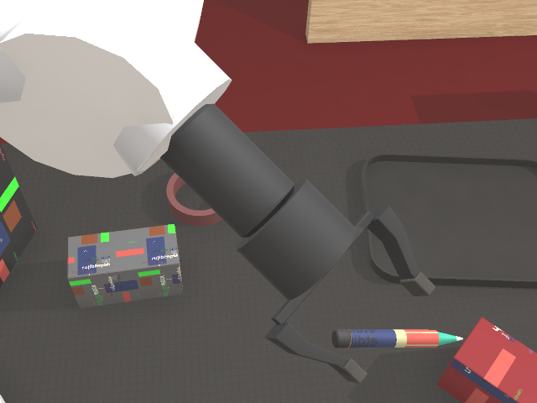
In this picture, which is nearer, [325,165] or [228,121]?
[228,121]

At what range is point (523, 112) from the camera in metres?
1.966

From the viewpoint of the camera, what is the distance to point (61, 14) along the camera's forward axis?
321 millimetres

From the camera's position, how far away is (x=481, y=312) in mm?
819

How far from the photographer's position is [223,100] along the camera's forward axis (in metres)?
1.953

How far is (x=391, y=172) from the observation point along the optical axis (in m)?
0.954

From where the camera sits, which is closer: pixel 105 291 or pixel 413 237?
pixel 105 291

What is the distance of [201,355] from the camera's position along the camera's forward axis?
0.772 meters

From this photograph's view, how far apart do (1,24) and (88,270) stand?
47.3cm

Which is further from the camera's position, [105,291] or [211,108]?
[105,291]

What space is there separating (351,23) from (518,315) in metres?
1.452

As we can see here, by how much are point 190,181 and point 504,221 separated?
0.646 m

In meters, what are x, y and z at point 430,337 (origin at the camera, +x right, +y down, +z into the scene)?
(0.103, 0.087, 0.409)

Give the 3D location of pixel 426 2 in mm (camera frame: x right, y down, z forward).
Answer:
(502, -633, 2041)

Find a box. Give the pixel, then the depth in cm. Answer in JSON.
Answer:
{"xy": [124, 265], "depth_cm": 75.8}

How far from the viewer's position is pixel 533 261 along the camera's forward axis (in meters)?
0.866

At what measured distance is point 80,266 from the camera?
75.5 centimetres

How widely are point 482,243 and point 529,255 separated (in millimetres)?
63
